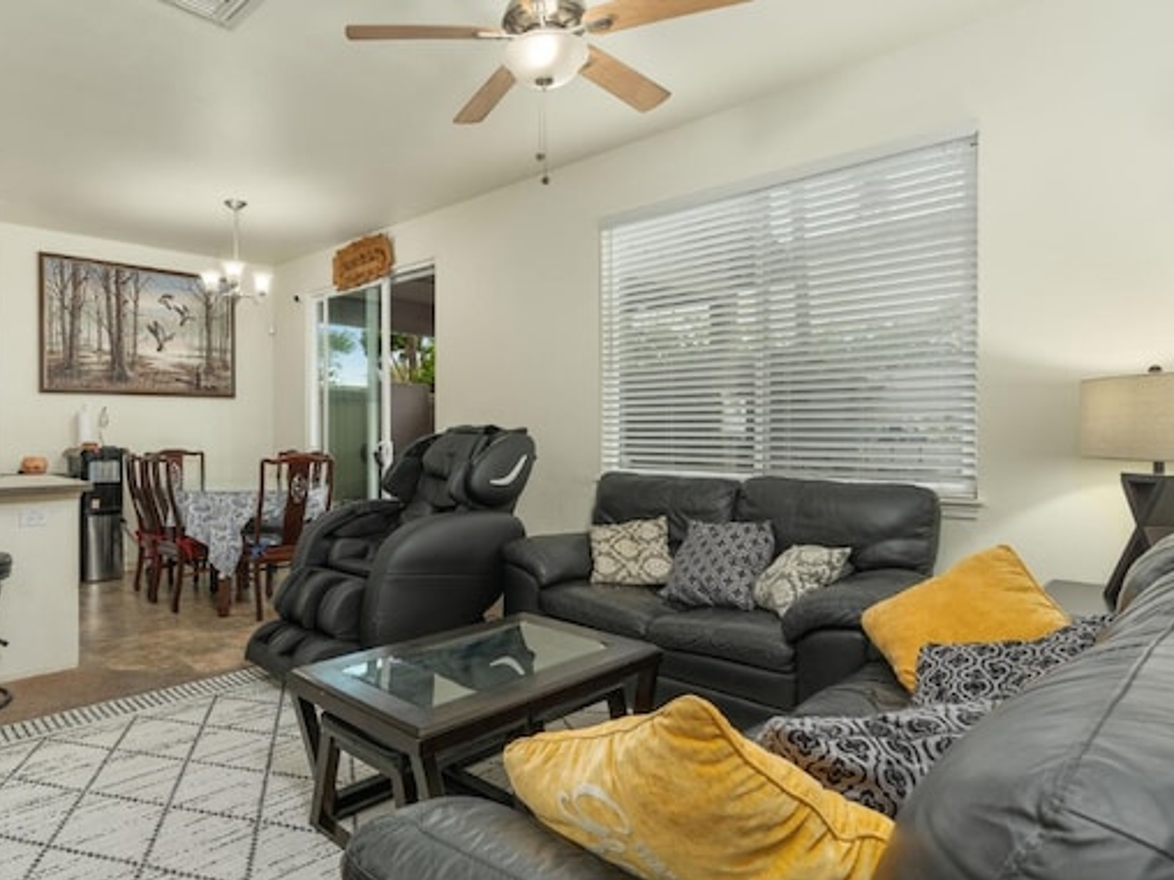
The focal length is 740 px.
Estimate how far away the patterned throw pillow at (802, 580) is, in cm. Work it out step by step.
Endpoints: (757, 606), (848, 547)
True size ≈ 42.7 cm
Size in pixels = √((848 − 757)² + (606 − 547)²) = 108 px
Distance = focal length × true size / size in pixels = 740 × 42.7 / 108 = 292.6 cm
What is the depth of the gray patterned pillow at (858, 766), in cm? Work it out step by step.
Endpoints: (753, 730), (991, 711)
True size ≈ 29.3 cm
Size in pixels = √((991 − 753)² + (730 − 711)²) = 239 px
Distance = focal length × true size / size in pixels = 740 × 29.3 / 239 = 90.7 cm
